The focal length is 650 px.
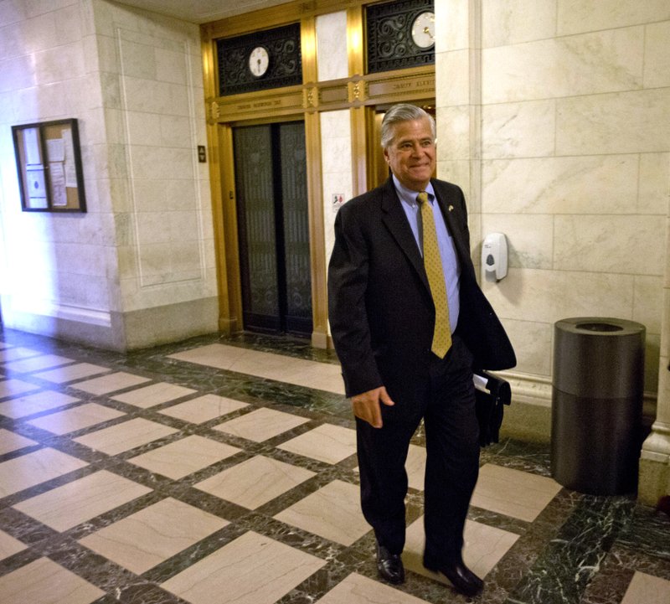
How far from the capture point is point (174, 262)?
6363 millimetres

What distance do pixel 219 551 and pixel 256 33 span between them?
4842mm

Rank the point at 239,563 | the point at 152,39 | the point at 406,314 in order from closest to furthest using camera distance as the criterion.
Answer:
the point at 406,314 → the point at 239,563 → the point at 152,39

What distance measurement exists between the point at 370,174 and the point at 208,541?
137 inches

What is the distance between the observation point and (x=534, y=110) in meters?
3.47

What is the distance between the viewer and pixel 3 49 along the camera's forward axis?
6.52 metres

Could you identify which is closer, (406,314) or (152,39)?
(406,314)

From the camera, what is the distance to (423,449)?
142 inches

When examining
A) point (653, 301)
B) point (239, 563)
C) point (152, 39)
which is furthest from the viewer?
point (152, 39)

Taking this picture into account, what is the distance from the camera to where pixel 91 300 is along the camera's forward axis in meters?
6.29

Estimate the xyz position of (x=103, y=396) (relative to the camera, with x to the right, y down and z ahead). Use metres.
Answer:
(-1.69, 0.69, 4.75)

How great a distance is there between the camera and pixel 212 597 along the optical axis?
2.32 m

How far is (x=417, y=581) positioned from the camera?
2.37 metres

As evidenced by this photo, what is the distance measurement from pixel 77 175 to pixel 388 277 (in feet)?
15.9

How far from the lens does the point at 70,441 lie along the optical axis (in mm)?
3898

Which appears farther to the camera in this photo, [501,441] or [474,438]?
[501,441]

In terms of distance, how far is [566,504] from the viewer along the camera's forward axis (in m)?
2.93

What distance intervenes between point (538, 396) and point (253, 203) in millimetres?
3777

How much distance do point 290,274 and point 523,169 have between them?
3198mm

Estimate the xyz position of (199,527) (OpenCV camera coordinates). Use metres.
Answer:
(-0.59, 0.98, 2.82)

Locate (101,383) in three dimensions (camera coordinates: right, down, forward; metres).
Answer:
(-1.83, 0.64, 5.10)

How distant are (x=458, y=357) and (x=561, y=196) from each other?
165cm

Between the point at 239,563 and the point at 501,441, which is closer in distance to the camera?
the point at 239,563
